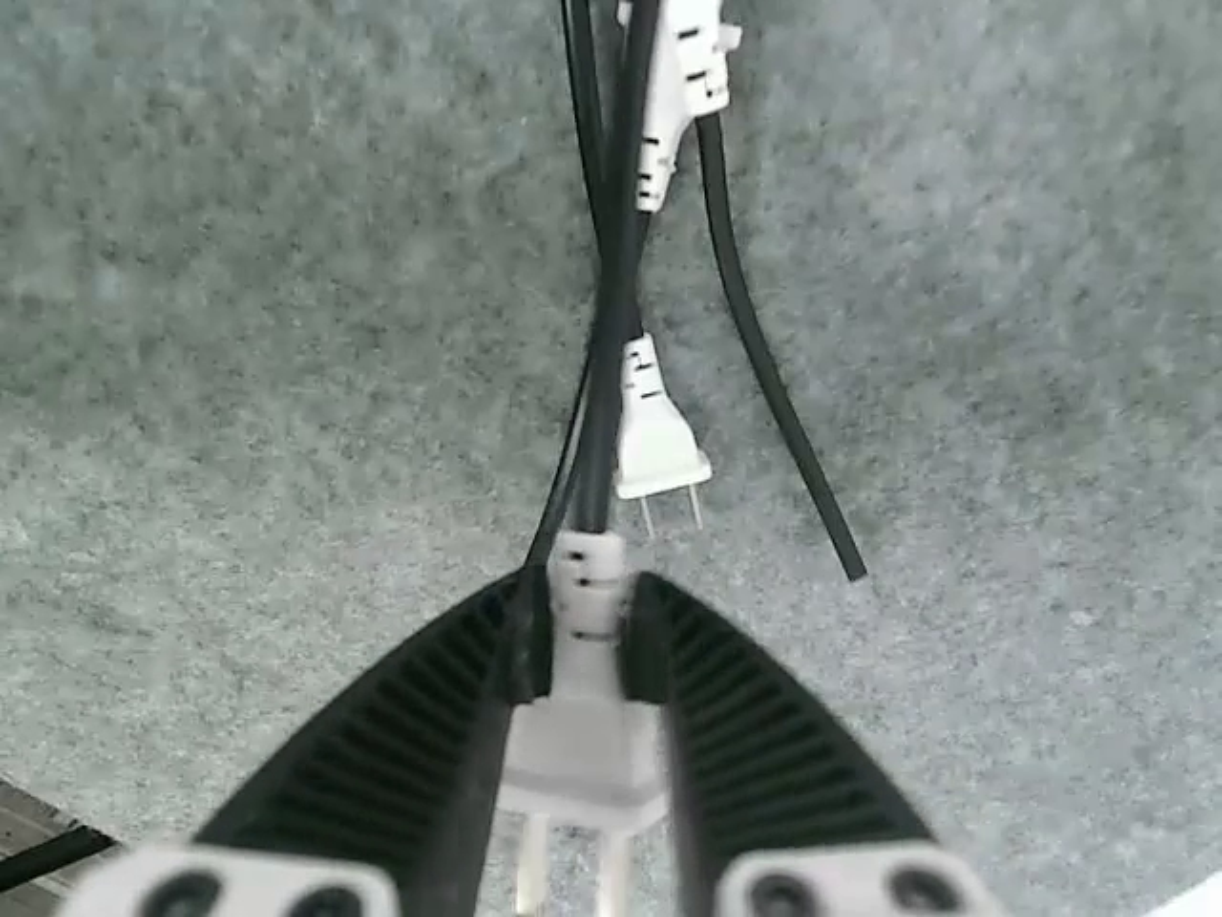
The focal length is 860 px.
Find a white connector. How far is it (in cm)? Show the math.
Location: (690, 75)
Edges: (649, 100), (715, 111)
Span in pixels = sqrt((715 - 649)^2 + (111 - 100)^2) = 67 px
True span: about 1.4 cm
Distance from the camera = focal length * true span / span in pixels = 860 * 1.4 / 67 = 18.0 cm
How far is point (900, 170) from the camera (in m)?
0.199
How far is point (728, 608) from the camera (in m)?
0.250
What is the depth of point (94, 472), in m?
0.210
